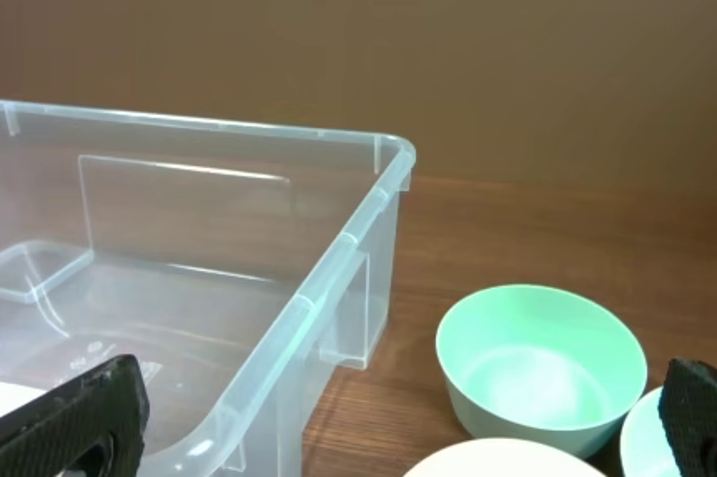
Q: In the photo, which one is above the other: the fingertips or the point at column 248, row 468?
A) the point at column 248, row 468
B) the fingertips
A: B
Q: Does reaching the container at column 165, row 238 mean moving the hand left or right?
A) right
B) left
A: B
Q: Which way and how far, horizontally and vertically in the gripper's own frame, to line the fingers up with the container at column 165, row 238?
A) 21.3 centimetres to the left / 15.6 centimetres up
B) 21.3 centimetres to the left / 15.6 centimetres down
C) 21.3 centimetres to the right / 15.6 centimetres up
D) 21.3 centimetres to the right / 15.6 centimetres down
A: B
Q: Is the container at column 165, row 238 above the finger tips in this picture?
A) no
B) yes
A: B
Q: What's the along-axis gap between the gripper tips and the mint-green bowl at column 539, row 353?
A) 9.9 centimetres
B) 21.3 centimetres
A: B
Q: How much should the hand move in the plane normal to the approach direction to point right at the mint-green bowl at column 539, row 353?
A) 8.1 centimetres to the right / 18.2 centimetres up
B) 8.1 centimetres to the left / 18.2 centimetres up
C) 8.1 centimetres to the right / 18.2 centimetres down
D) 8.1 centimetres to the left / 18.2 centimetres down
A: C
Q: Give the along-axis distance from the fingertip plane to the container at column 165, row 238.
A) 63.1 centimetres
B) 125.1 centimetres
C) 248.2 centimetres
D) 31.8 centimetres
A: D
